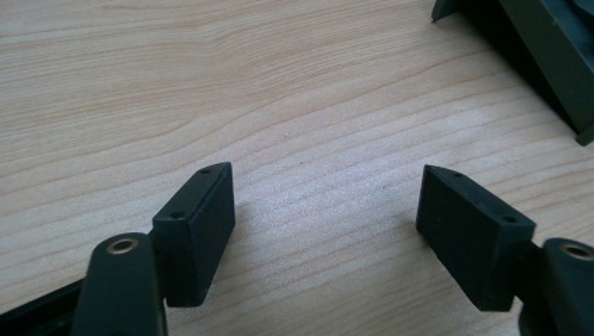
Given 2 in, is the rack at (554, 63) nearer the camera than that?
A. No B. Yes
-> A.
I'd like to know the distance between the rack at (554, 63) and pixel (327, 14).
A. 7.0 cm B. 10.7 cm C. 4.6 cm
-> B.
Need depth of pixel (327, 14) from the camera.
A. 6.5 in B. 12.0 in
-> A.
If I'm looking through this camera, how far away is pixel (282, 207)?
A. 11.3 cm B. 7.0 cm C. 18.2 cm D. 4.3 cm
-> A.
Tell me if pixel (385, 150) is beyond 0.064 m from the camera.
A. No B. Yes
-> B.
